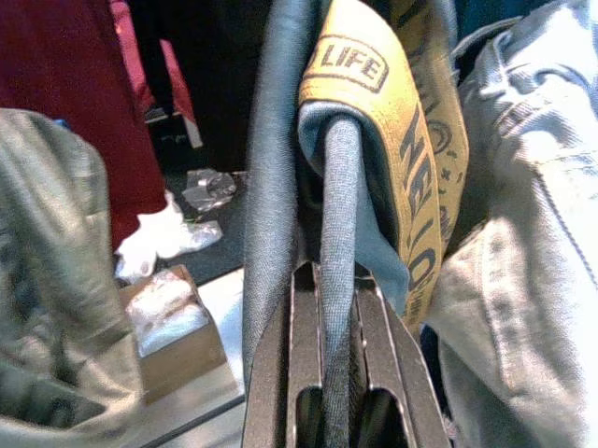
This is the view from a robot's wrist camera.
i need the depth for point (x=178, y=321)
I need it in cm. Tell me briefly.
Relative to the camera, point (x=178, y=321) sits at a depth of 85.8 cm.
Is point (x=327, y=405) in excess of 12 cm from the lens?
No.
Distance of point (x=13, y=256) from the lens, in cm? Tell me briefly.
The depth of point (x=13, y=256) is 17.8 cm.
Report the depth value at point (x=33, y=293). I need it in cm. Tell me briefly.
From the lens, point (x=33, y=293) is about 19.6 cm away.
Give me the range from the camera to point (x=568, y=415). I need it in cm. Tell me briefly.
Point (x=568, y=415) is at a depth of 13.4 cm.
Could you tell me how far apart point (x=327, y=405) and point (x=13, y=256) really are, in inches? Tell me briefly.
Straight-line distance, point (x=327, y=405) to point (x=13, y=256): 6.9 in.
